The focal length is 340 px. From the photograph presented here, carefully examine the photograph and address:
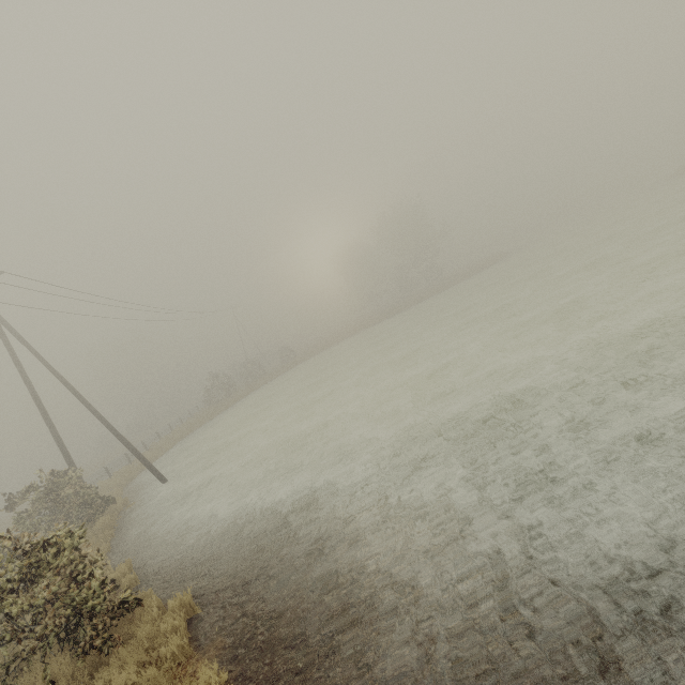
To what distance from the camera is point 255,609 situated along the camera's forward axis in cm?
533

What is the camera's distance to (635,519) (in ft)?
13.0

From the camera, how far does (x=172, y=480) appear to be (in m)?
16.5

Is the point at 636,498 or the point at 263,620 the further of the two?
the point at 263,620

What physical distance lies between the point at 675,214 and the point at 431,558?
26.8 m

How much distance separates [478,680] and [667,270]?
15.1 metres

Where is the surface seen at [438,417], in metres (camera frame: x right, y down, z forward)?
(2.57, 2.03, 9.20)

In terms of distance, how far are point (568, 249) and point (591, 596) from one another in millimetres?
29608

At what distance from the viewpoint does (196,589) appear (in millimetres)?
6633

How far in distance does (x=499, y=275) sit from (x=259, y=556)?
104ft

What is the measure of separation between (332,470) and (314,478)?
533 millimetres

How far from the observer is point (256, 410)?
2520 centimetres

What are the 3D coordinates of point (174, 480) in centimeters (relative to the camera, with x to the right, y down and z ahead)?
(-799, 656, 1633)

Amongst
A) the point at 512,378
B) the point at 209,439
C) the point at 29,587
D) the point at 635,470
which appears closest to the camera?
the point at 635,470

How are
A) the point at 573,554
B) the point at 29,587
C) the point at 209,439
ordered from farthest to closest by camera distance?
the point at 209,439, the point at 29,587, the point at 573,554

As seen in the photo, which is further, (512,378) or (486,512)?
(512,378)

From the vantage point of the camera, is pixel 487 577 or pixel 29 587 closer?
pixel 487 577

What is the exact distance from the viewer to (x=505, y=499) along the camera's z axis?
17.0 ft

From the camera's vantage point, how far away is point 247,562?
21.9 feet

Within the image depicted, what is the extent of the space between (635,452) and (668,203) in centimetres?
3008

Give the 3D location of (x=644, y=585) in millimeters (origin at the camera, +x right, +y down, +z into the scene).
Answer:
(2888, 2326, 3271)
